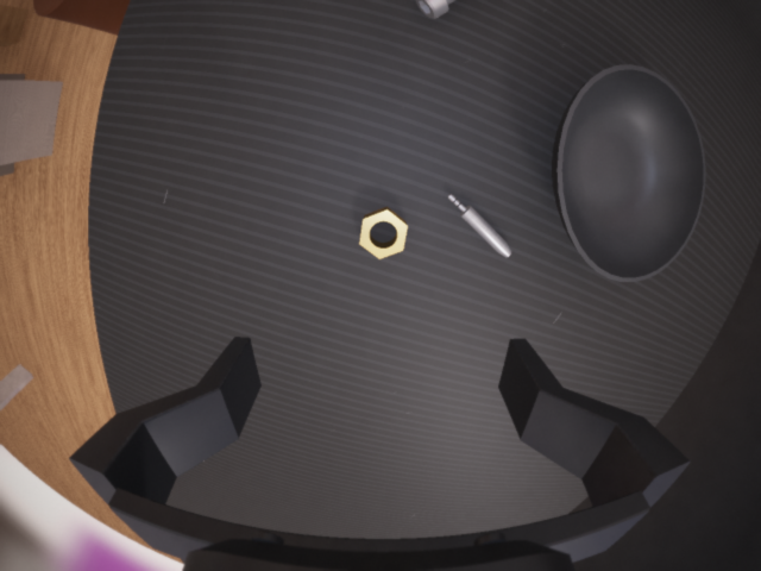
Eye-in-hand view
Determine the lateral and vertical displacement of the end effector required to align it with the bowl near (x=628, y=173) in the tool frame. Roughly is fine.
right 7 inches / up 3 inches
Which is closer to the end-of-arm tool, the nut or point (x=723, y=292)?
the nut
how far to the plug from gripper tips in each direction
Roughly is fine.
right 2 inches / up 1 inch / forward 4 inches
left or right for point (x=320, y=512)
left
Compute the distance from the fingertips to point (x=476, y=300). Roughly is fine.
approx. 5 inches
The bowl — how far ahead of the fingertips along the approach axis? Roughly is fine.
approx. 4 inches
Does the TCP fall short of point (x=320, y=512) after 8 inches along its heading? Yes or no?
no
